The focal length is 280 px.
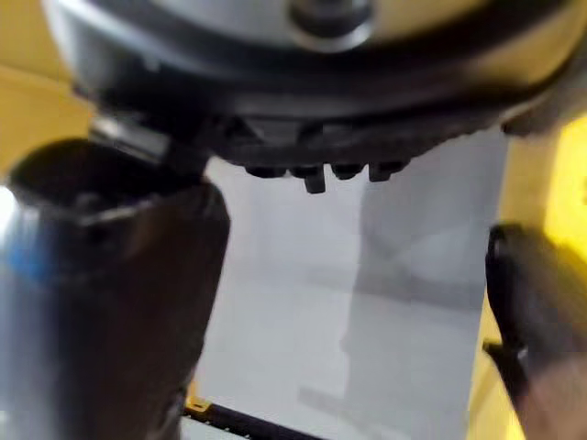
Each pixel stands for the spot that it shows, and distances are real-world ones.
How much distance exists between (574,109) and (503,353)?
0.284 feet

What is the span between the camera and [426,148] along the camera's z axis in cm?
6.0

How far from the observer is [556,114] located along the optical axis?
73 mm

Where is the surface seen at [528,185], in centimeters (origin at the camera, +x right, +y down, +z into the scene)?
(7.0, -1.2, 8.4)

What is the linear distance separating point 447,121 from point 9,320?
76 mm

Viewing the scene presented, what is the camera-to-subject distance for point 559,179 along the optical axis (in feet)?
0.25

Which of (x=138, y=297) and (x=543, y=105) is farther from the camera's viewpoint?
(x=543, y=105)

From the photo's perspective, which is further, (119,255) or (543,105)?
(543,105)

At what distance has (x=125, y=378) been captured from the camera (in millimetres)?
46

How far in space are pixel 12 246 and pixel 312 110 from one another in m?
0.05

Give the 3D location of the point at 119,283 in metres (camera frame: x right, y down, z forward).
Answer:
(-0.027, 0.009, 0.041)

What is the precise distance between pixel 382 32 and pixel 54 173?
5.2 cm

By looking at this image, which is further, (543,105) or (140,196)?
(543,105)

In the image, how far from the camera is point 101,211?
3.8 centimetres

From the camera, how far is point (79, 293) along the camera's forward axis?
0.04 metres

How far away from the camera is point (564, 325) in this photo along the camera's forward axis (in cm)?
6.5

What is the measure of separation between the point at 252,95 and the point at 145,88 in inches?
0.68

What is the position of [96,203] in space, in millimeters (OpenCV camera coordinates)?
(-28, -3, 38)

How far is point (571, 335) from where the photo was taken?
0.211ft

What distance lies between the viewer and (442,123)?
0.172 ft
